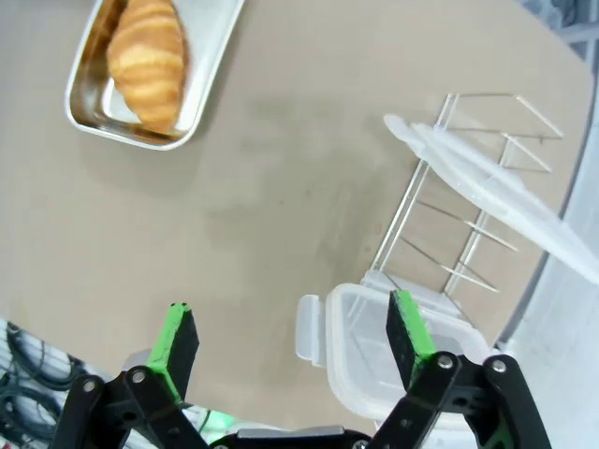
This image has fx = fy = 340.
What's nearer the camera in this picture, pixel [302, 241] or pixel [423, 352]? Pixel [423, 352]
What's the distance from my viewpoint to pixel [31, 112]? Approximately 27.1 centimetres
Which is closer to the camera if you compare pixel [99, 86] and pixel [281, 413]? Pixel [99, 86]
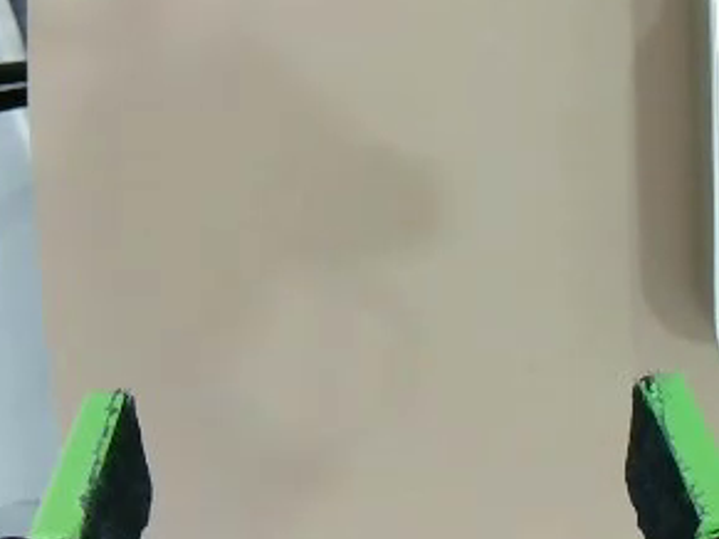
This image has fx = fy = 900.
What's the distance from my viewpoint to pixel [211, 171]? Approximately 34.7 centimetres
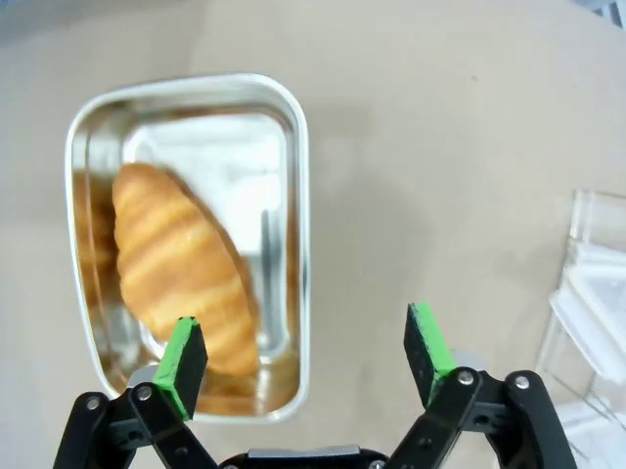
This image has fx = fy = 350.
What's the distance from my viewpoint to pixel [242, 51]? Approximately 19.6 centimetres
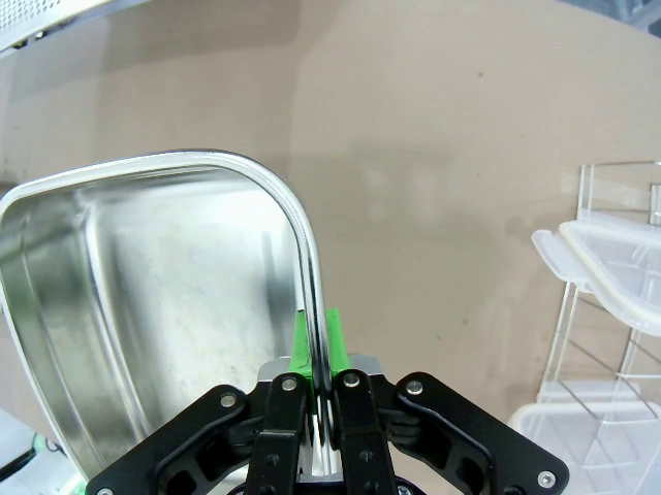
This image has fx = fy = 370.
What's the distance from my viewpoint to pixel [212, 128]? Approximately 31.5 centimetres
